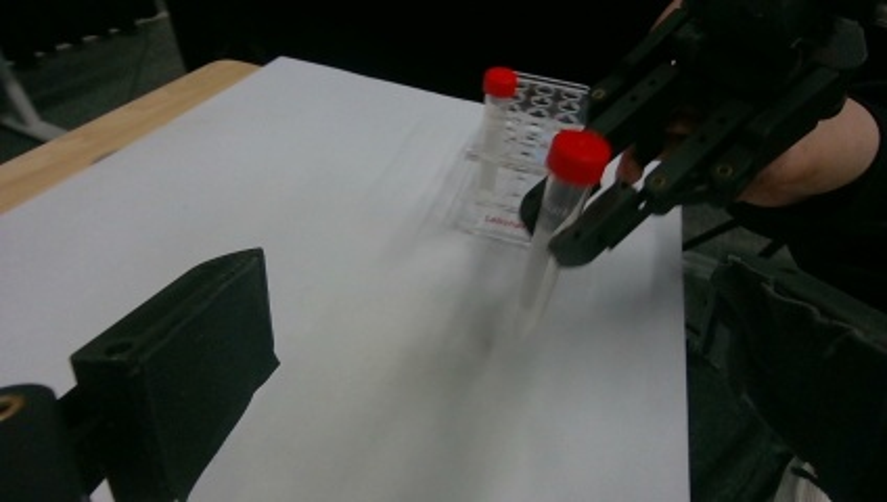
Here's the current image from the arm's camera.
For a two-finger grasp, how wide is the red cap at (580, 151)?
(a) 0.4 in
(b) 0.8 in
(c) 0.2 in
(b)
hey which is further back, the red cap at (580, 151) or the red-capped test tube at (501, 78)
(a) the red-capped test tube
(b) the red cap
(a)
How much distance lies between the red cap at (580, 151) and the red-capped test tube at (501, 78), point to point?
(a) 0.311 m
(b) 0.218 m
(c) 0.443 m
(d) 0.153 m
(d)
